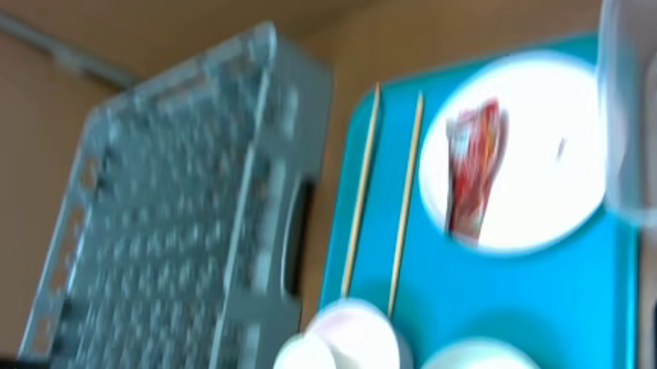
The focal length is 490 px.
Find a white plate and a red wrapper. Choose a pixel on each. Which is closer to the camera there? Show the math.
White plate: at (551, 178), depth: about 42.7 cm
Red wrapper: at (476, 131), depth: about 47.1 cm
Compare the depths: 42.7 < 47.1
Closer: white plate
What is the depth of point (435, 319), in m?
0.46
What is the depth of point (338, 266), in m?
0.54
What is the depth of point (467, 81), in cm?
50.9
